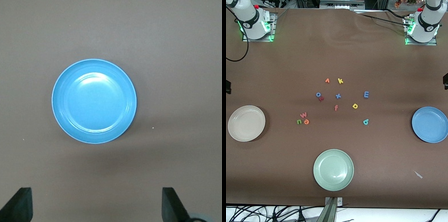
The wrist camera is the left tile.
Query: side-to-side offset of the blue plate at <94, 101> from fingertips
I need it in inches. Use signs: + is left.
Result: +1.3
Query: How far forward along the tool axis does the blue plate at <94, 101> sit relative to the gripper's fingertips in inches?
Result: 14.5
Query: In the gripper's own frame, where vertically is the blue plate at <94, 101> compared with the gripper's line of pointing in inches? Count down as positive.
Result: -1.9
